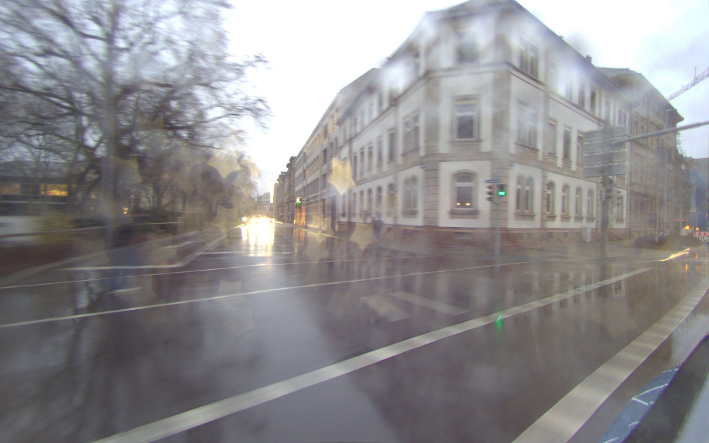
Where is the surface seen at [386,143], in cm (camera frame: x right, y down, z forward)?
(278, -528, 2740)

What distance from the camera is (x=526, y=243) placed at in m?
20.0

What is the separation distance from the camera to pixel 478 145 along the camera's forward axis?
62.8 feet

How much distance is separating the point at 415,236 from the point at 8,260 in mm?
17782

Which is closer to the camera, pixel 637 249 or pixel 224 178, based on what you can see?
pixel 637 249

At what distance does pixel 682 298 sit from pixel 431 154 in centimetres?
1356

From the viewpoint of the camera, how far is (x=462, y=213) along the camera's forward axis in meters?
19.4

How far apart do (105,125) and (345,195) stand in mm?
24071

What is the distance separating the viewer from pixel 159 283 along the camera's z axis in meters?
7.83

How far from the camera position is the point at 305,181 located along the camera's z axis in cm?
7083

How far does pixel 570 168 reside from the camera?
24.3 meters

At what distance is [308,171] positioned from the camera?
70970mm

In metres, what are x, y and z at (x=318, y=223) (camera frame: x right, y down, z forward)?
(-4.94, 0.99, 56.97)

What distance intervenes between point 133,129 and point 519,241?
24.3 meters

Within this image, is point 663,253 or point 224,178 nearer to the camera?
point 663,253

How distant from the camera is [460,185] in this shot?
1962 cm

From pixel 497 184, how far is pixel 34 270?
18351 mm

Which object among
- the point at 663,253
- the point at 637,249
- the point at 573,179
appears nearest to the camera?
the point at 663,253

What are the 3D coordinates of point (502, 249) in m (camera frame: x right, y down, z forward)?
(7.59, 1.56, 18.28)

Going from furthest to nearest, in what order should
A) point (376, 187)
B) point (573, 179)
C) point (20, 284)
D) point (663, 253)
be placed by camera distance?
point (376, 187) → point (573, 179) → point (663, 253) → point (20, 284)

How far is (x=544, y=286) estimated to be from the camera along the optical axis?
21581mm

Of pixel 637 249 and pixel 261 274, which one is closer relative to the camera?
pixel 261 274

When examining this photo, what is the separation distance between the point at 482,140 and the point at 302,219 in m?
60.0
